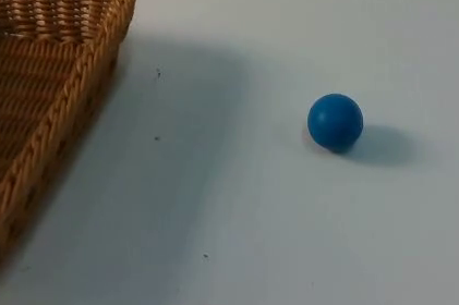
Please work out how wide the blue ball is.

4.0 cm

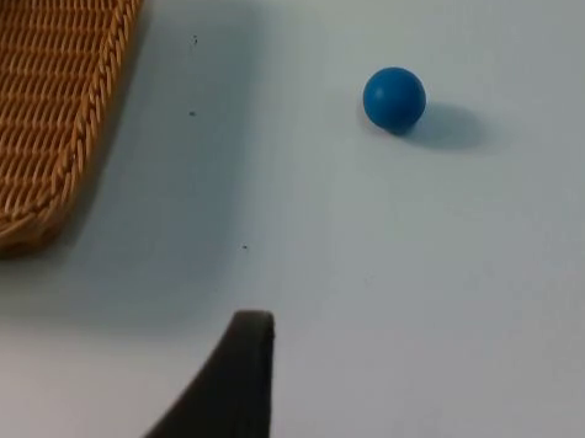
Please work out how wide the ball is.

4.2 cm

